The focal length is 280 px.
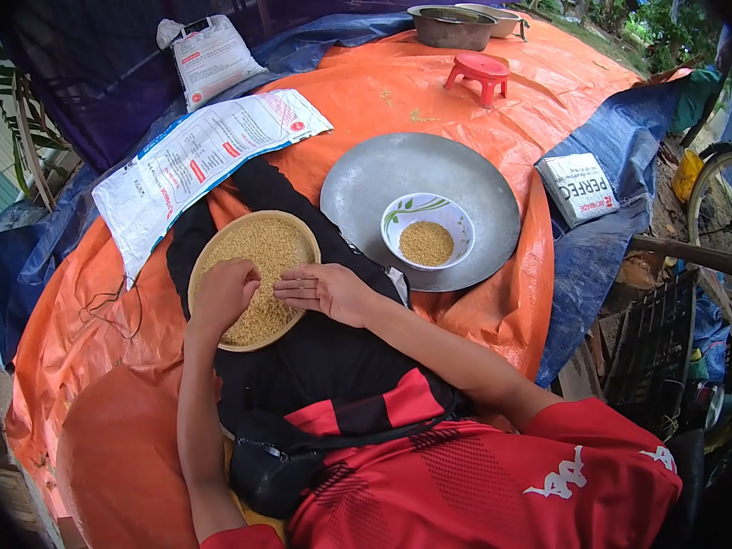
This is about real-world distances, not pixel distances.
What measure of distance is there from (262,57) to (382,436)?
1606mm

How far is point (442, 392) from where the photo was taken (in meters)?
0.351

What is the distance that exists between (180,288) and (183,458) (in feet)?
1.191

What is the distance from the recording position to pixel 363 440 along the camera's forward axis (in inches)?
11.59

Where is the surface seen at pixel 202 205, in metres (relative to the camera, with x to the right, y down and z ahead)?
(-0.463, -0.193, 0.683)

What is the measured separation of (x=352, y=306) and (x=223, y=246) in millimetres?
321

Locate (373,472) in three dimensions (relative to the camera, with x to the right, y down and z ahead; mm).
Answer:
(8, 206, 238)

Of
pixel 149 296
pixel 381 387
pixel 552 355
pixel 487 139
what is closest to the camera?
pixel 381 387

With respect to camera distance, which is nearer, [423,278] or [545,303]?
[545,303]

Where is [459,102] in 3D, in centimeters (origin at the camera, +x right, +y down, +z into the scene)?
(33.1, -60.8, 82.4)

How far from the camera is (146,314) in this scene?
0.555m

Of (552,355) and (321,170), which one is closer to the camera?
(552,355)

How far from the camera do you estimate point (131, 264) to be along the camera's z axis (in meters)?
0.645

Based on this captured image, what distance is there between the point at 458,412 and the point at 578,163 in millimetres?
776

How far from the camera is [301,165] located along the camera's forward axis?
756mm

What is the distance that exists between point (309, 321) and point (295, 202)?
0.862ft

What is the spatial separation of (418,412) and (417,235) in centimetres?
41.3

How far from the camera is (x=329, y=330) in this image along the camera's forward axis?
38.9cm

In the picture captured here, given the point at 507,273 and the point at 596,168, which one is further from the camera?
the point at 596,168

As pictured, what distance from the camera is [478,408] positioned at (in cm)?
37.6

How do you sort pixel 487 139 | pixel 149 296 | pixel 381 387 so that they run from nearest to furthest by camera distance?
pixel 381 387 < pixel 149 296 < pixel 487 139

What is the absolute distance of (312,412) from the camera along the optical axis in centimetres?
31.9

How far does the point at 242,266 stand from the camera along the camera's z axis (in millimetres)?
353
